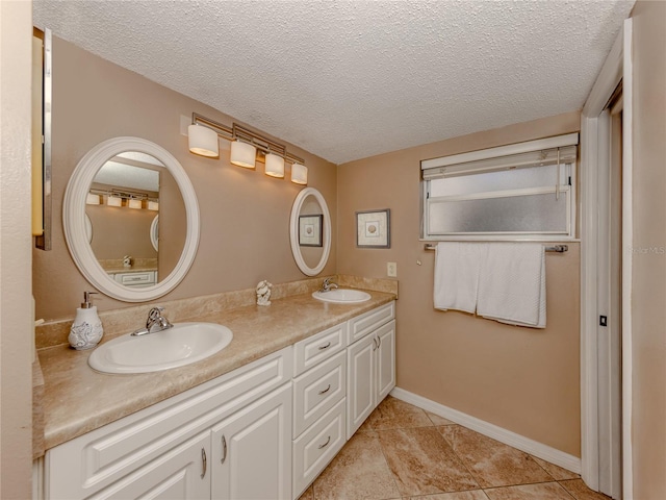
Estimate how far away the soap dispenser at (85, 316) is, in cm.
99.8
